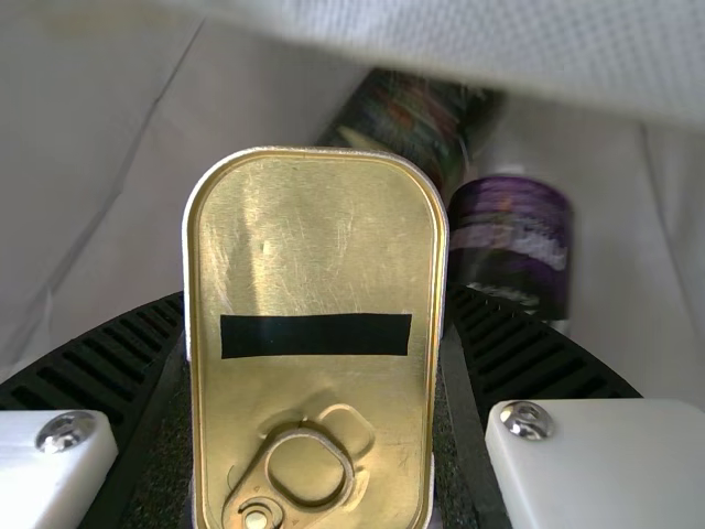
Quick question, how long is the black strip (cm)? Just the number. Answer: 4.0
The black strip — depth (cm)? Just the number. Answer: 9.2
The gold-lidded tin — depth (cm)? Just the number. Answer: 9.2
